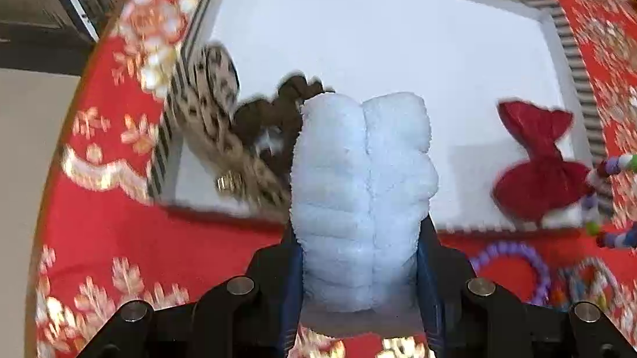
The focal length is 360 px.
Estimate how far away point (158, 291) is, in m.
0.189
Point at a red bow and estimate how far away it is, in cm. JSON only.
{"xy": [532, 162], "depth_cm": 25.2}
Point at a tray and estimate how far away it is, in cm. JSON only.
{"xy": [567, 34], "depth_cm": 30.2}
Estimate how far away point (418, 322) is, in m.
0.107
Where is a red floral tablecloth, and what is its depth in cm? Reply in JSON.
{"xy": [130, 220], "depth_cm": 20.2}
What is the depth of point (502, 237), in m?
0.242
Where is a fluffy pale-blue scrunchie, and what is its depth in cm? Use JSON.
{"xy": [363, 185], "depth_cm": 10.0}
